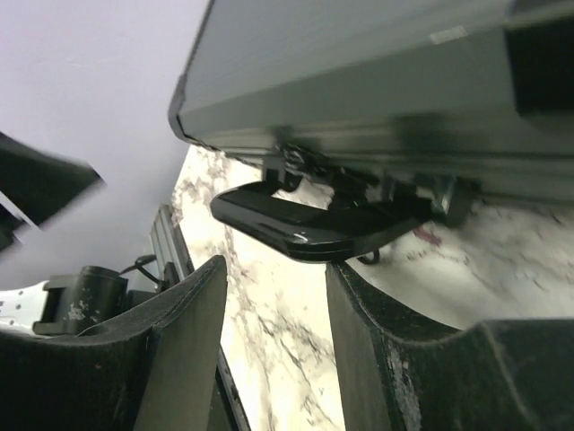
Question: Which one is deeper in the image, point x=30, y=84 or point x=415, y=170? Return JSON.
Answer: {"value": "point x=30, y=84"}

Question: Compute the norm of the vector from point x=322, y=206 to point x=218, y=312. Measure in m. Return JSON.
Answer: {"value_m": 0.16}

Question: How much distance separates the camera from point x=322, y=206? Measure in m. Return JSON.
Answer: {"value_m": 0.27}

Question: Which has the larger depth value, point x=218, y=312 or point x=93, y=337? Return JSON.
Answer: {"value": "point x=218, y=312"}

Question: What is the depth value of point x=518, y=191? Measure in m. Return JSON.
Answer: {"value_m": 0.12}

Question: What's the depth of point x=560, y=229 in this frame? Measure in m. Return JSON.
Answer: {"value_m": 0.14}

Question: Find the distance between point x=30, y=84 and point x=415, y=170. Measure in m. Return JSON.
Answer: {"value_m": 0.63}

